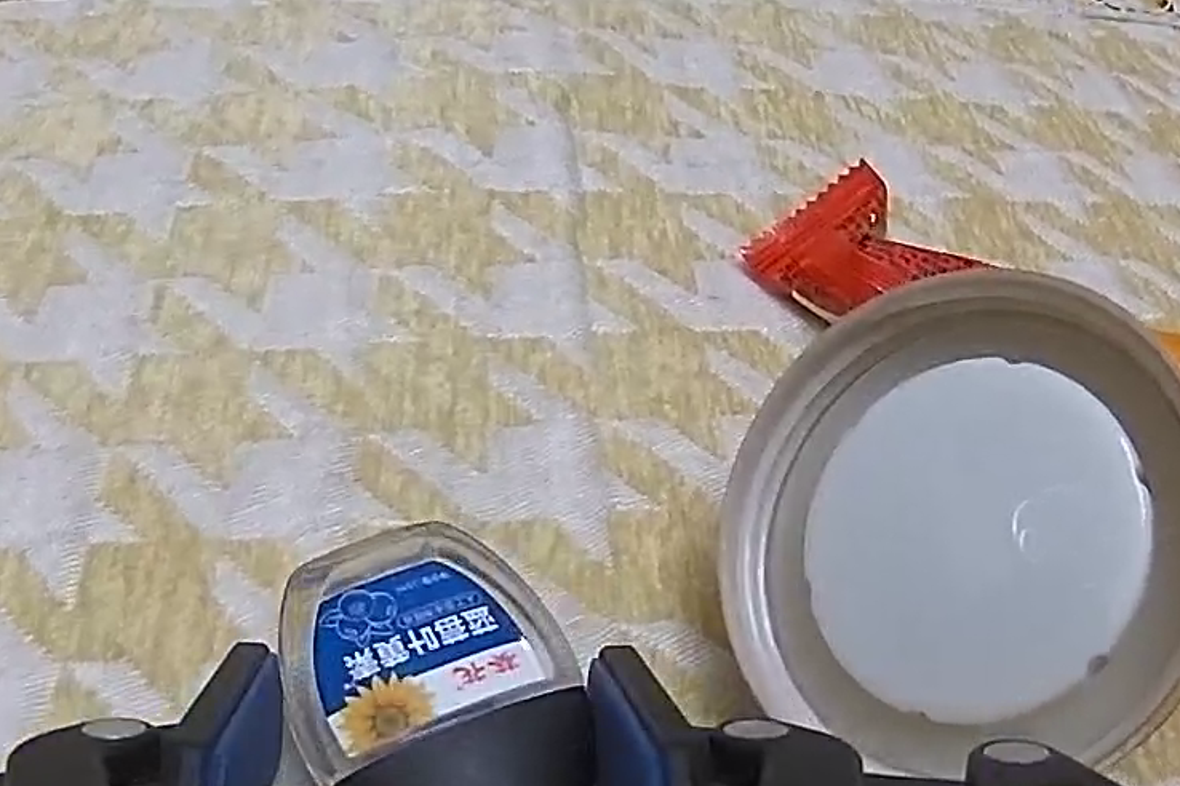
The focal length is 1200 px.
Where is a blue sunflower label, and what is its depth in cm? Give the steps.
Pixel: (413, 646)
Edges: (315, 685), (507, 610)
Span in the image = √((507 − 315)² + (685 − 610)²) = 206 px
Real span ≈ 2.7 cm
Depth = focal length × real span / span in the image = 1200 × 2.7 / 206 = 15.7 cm
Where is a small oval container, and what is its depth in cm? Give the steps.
Pixel: (440, 718)
Edges: (302, 756), (577, 664)
Span in the image = √((577 − 302)² + (756 − 664)²) = 290 px
Real span ≈ 3.7 cm
Depth = focal length × real span / span in the image = 1200 × 3.7 / 290 = 15.3 cm
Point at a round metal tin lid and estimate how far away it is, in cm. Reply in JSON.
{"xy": [1000, 313], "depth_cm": 16.0}
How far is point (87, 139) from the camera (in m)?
0.271
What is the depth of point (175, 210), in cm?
25.4
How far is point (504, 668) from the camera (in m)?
0.148
